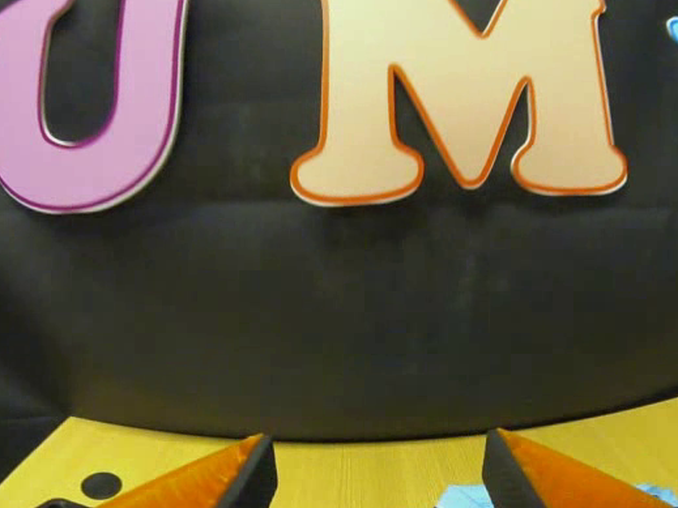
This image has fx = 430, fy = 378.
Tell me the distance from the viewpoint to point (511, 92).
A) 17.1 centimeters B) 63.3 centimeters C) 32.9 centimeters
C
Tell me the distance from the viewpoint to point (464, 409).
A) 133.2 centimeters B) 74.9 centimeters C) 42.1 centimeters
C
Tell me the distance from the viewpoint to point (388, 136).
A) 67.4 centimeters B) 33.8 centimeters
B
